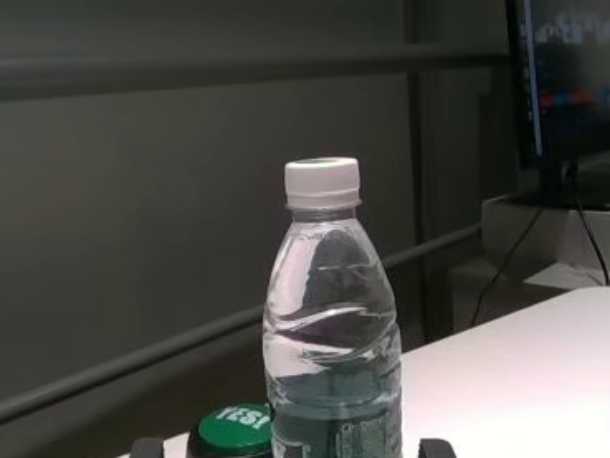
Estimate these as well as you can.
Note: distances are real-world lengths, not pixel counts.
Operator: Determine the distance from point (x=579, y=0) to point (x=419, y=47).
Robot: Approximately 10.6 inches
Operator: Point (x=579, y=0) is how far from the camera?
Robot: Approximately 44.6 inches
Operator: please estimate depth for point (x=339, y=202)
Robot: Approximately 10.9 inches
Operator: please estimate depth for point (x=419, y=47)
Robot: Approximately 45.0 inches
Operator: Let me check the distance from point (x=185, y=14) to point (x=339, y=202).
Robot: Approximately 33.1 inches
